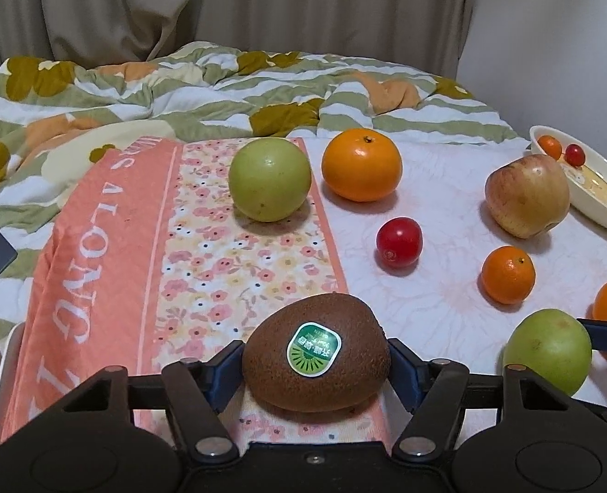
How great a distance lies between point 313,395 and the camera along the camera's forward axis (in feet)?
0.400

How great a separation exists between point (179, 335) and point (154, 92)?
80.7 centimetres

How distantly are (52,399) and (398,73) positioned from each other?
48.55 inches

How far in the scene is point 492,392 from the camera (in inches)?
3.40

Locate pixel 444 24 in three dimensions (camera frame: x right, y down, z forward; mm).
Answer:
(594, -977, 1179)

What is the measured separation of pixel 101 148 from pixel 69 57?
2.651 ft

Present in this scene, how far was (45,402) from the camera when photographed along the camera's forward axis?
0.110 metres

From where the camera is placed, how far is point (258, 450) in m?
0.060

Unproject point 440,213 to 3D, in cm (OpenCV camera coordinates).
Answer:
(10.7, -2.7, 25.6)

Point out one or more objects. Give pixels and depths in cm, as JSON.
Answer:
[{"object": "large pale apple", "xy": [526, 194], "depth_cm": 20.8}, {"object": "brown kiwi", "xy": [316, 358], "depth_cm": 12.2}, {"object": "small mandarin", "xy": [508, 274], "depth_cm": 18.3}, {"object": "floral cloth", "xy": [233, 261], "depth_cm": 20.5}, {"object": "red tomato", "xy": [399, 241], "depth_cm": 19.9}]

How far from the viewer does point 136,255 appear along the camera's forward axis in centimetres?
20.1

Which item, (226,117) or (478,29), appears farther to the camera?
(478,29)

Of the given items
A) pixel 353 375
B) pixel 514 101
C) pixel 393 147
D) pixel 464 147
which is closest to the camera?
pixel 353 375

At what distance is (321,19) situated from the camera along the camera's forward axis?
1.176 meters

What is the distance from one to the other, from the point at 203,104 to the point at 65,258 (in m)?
0.661

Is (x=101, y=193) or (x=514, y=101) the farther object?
(x=514, y=101)

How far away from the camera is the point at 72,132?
605mm

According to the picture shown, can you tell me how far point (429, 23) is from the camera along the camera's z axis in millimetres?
1220
